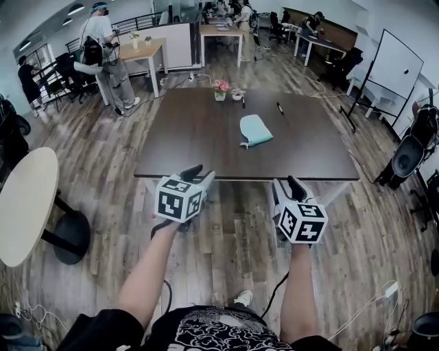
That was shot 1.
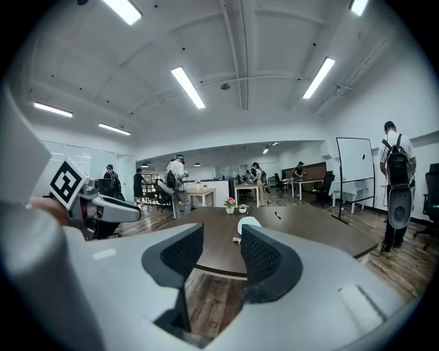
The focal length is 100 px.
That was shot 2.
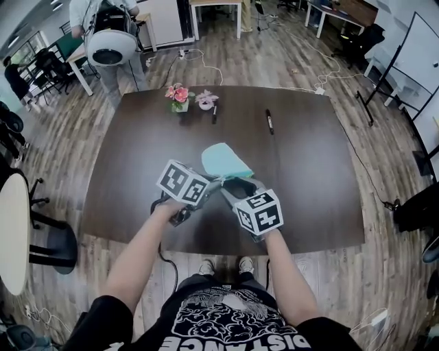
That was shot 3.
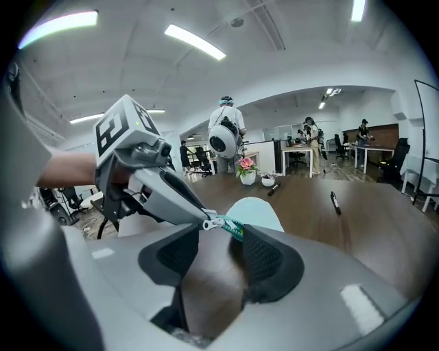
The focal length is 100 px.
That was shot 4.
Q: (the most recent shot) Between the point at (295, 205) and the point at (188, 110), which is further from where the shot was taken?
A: the point at (188, 110)
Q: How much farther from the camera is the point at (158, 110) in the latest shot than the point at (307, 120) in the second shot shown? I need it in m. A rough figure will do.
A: 0.6 metres
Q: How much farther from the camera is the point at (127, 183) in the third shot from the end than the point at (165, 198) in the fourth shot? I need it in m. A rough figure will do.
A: 3.5 metres
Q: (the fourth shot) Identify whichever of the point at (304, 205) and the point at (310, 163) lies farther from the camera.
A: the point at (310, 163)
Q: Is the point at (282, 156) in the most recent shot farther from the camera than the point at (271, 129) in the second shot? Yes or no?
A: no
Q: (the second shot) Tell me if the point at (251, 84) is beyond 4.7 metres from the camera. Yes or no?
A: no
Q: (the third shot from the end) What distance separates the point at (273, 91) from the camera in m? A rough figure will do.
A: approximately 2.3 metres
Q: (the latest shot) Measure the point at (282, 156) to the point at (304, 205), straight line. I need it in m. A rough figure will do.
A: approximately 2.5 metres
